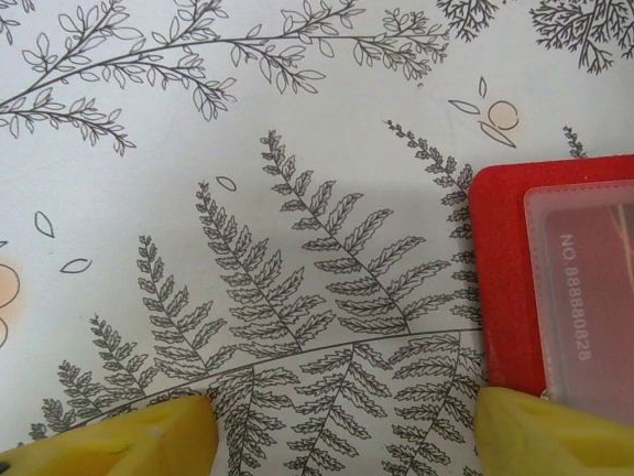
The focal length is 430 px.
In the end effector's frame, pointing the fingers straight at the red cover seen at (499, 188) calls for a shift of 34 millimeters to the right and 44 millimeters up.
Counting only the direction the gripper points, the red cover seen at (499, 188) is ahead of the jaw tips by 22 millimeters.
